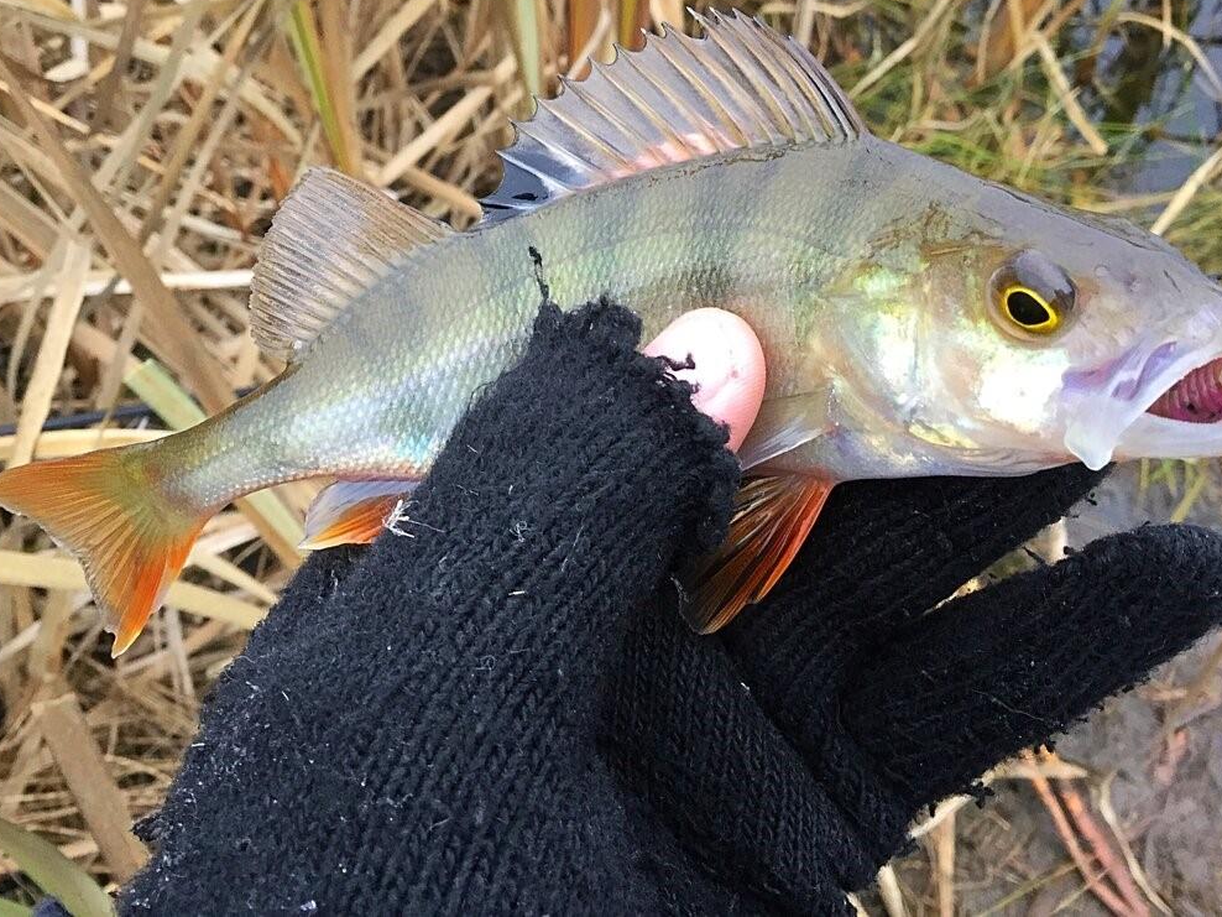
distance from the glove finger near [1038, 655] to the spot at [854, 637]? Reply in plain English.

The glove finger near [1038, 655] and the spot at [854, 637] sit about 31 millimetres from each other.

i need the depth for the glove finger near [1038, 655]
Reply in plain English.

The depth at the glove finger near [1038, 655] is 240 millimetres.

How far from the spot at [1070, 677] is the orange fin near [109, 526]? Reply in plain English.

A straight line from the orange fin near [109, 526] to the spot at [1070, 677] would be 159 millimetres long.

